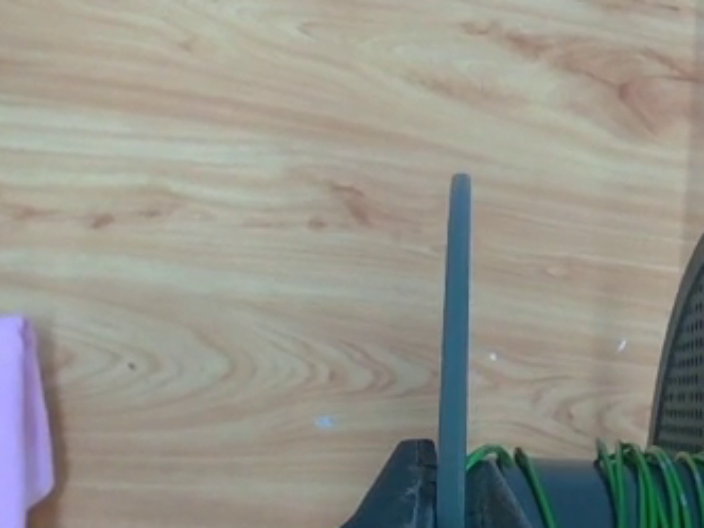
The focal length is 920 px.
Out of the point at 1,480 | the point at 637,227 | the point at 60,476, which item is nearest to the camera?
the point at 1,480

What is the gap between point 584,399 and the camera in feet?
1.37

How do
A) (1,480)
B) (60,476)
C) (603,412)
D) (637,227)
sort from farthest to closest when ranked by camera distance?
(637,227), (603,412), (60,476), (1,480)

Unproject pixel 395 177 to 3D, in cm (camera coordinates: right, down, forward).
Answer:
(2.3, -4.1, 45.2)

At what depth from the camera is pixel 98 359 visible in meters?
0.41

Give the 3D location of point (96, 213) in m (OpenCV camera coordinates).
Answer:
(-0.114, -0.022, 0.434)

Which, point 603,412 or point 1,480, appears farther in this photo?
point 603,412

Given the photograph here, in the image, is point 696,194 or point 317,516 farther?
point 696,194

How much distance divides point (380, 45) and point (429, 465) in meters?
0.37

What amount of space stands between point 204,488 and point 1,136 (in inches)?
7.39

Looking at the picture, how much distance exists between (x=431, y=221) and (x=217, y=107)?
0.12 meters

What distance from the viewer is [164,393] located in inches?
15.92

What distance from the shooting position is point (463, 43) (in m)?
0.48

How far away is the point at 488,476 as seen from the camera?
5.04 inches

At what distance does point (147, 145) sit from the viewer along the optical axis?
448 mm

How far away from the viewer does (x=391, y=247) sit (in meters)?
0.44

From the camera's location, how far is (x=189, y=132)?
45.2 cm

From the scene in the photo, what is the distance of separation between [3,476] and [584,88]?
0.33m

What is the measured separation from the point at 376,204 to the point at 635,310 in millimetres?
136

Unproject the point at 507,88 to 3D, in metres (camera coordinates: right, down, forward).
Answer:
(0.081, -0.090, 0.476)

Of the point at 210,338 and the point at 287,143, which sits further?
the point at 287,143

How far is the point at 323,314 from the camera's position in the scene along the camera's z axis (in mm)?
423

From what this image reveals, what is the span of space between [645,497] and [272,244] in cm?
29.0
